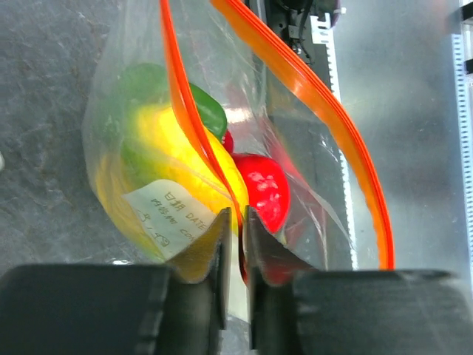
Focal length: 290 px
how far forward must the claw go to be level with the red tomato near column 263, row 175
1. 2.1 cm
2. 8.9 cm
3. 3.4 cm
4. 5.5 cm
4
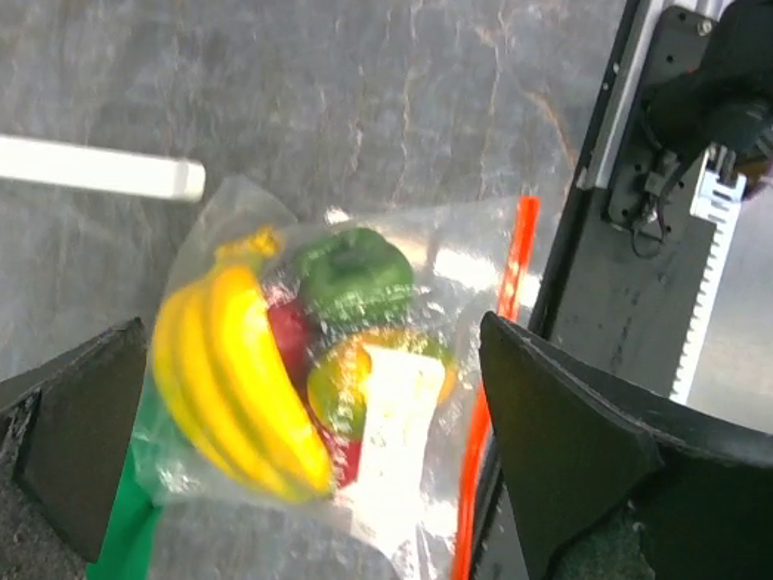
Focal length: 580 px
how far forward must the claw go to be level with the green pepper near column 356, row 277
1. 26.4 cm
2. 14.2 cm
2
